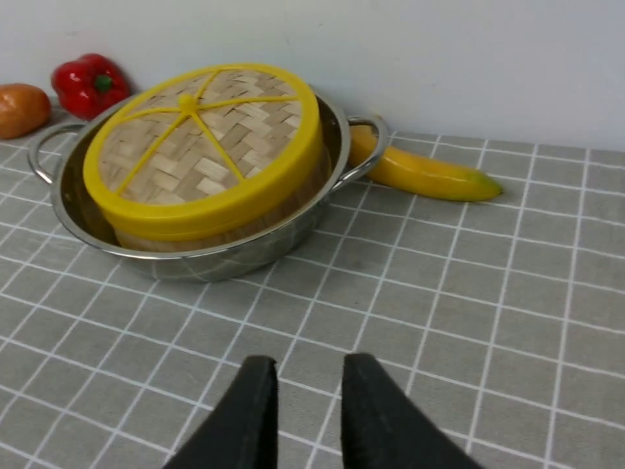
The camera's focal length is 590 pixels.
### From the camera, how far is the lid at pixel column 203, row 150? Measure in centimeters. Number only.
51.3

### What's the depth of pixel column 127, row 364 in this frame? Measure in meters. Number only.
0.486

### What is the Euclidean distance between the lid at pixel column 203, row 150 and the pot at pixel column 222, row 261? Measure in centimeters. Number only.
10.1

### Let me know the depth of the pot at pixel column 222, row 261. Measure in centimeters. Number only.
48.9

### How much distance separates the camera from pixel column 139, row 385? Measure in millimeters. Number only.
470

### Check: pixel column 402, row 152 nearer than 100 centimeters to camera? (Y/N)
Y

